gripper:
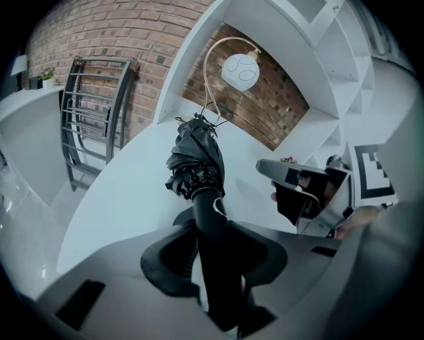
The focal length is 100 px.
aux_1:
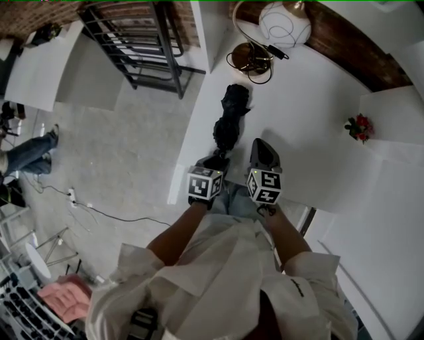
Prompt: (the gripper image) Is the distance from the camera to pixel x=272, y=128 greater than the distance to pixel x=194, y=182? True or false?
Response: True.

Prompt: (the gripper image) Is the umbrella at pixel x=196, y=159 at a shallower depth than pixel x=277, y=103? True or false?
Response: True.

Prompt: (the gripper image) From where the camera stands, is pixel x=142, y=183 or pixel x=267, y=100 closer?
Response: Checking pixel x=142, y=183 against pixel x=267, y=100, the one with less depth is pixel x=142, y=183.

